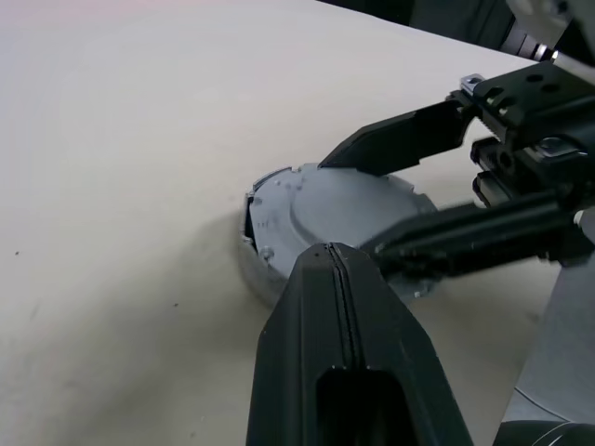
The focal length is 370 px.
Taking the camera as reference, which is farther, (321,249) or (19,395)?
(19,395)

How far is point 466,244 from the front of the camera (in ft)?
0.369

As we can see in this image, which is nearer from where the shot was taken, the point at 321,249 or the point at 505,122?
the point at 321,249

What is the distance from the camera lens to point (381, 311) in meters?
0.065

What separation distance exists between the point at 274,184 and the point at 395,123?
0.064 m

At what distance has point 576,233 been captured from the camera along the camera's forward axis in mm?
115

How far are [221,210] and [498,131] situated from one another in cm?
14.3

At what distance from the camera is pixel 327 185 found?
17.1cm

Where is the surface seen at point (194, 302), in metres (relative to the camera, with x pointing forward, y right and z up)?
(0.167, -0.047, -0.036)

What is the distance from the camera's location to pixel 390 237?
119 mm

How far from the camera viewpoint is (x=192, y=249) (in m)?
0.188

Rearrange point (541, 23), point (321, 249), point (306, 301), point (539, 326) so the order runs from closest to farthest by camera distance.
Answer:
point (306, 301) → point (321, 249) → point (541, 23) → point (539, 326)

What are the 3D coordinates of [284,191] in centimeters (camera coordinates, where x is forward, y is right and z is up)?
(17.3, -0.6, 1.5)

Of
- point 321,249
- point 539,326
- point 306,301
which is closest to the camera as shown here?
point 306,301

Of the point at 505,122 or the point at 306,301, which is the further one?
the point at 505,122

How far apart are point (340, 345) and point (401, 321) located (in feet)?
0.042

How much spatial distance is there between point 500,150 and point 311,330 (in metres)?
0.125

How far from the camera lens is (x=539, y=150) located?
126 millimetres

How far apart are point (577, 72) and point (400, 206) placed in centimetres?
7.9

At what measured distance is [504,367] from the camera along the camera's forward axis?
16.3 cm

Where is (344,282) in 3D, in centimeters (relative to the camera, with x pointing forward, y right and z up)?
(7.2, 0.9, -1.1)

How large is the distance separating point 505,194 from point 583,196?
28 millimetres

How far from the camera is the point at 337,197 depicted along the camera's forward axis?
16.4 cm
